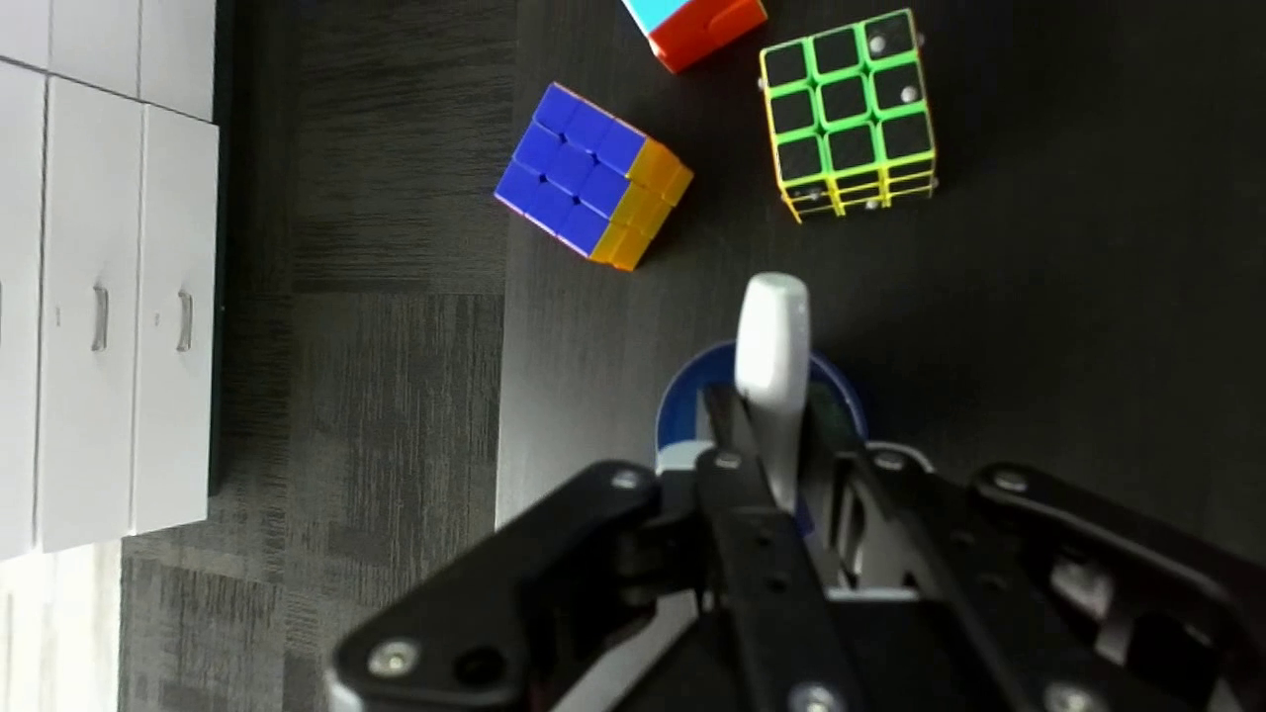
What gripper opening do I need for the blue-and-orange cube @ (595, 181)?
=> 0.079 m
